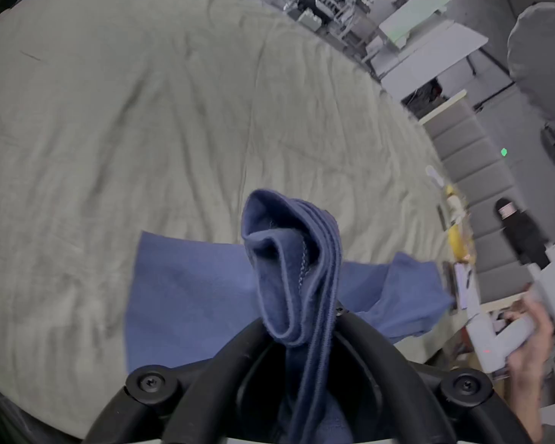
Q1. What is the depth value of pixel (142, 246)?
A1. about 0.162 m

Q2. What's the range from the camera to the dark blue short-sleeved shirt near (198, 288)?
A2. about 0.176 m

